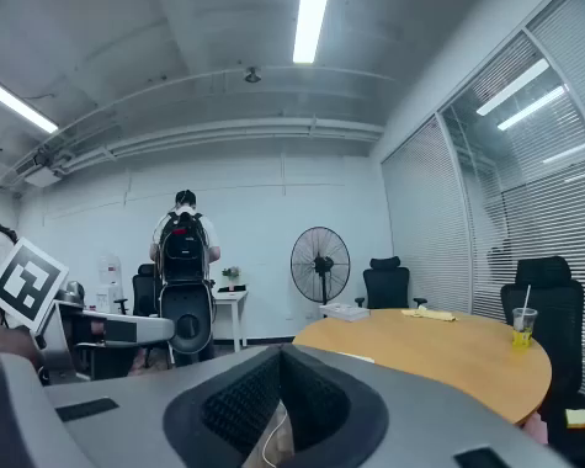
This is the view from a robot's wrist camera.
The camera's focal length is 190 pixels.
* **the spot at pixel (258, 317) z-depth (m):** 2.22
* **the spot at pixel (379, 246) depth (from camera) (m):** 2.37
* **range to the spot at pixel (411, 232) (m):** 1.89
* **the spot at pixel (407, 102) vs the spot at pixel (251, 149) nearer camera:** spot at pixel (407, 102)
* **distance the spot at pixel (297, 179) to the spot at pixel (411, 232) (m):** 1.61
* **Euclidean distance the spot at pixel (320, 173) to the spot at pixel (407, 102) (m):** 1.42
* **Euclidean the spot at pixel (379, 246)–the spot at pixel (258, 317) (m):** 1.86
* **the spot at pixel (320, 173) observed depth (m):** 2.62
